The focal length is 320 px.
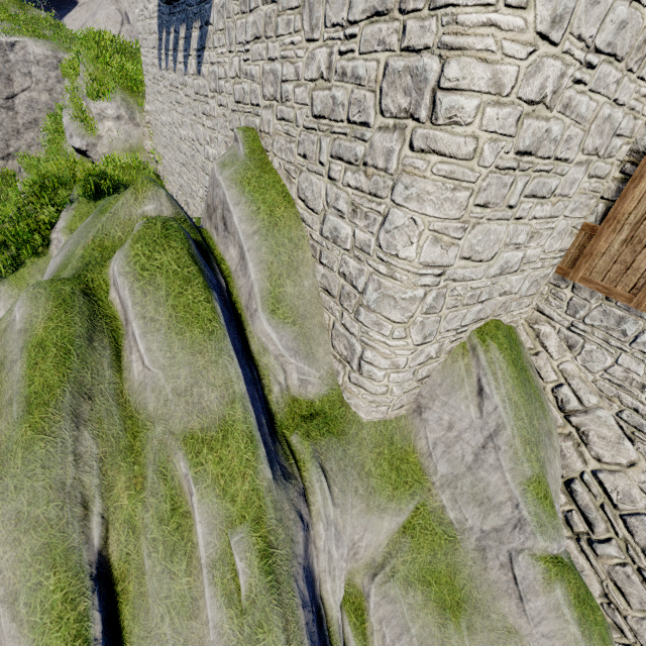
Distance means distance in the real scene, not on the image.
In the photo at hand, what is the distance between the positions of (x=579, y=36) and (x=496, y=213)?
5.73 feet

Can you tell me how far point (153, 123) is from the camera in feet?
53.1

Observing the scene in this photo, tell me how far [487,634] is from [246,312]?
6398 millimetres

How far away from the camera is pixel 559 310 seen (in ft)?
20.9

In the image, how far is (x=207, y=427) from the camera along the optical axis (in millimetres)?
4203

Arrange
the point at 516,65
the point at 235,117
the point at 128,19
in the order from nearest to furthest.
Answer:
1. the point at 516,65
2. the point at 235,117
3. the point at 128,19

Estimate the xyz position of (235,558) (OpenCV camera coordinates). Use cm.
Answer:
(-102, 276, 378)

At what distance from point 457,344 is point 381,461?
2492mm

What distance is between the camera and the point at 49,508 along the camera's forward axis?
3.53 metres

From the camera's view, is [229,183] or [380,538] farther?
[229,183]

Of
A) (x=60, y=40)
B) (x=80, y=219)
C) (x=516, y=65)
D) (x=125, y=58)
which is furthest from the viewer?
(x=60, y=40)

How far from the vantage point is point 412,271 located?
13.8 ft

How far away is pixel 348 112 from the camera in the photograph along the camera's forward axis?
4.37m

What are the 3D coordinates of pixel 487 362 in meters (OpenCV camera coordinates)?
(2.79, 0.68, 5.50)

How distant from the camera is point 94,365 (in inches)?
170

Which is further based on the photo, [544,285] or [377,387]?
[544,285]

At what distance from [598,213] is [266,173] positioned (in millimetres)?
5989

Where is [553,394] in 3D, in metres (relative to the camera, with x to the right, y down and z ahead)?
(4.64, 1.43, 6.50)

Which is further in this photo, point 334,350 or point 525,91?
point 334,350

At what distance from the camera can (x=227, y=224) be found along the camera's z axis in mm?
6262

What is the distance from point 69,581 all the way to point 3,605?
613mm

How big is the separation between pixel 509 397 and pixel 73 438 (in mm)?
6266

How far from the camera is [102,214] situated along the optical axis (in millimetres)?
6141
